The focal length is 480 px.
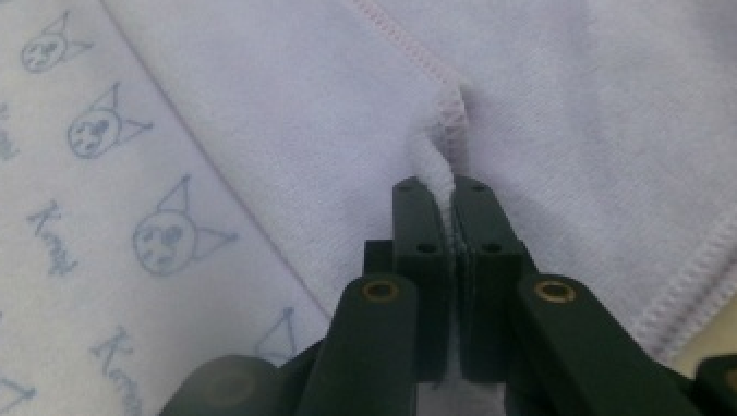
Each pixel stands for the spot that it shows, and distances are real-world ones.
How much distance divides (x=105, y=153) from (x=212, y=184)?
0.167 feet

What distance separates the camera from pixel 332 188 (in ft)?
0.453

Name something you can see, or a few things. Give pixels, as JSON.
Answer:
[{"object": "cloth", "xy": [441, 149]}]

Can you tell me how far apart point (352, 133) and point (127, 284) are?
87 millimetres

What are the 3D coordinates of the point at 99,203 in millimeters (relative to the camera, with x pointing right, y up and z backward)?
(-97, 2, -176)

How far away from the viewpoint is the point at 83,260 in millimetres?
169

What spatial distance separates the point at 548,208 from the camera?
0.400 ft

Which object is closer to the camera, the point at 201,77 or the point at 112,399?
the point at 112,399

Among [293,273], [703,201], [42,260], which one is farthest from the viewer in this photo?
[42,260]

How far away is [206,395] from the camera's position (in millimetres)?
56

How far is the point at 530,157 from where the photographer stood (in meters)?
0.134

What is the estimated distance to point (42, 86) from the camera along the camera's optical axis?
0.668 feet

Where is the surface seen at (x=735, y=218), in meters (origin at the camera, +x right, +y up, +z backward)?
(0.084, -0.003, -0.103)

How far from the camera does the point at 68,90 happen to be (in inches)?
7.82

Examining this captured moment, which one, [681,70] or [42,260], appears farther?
[42,260]

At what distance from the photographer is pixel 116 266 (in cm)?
16.4

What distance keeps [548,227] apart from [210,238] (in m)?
0.103

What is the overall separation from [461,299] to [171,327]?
0.092 metres
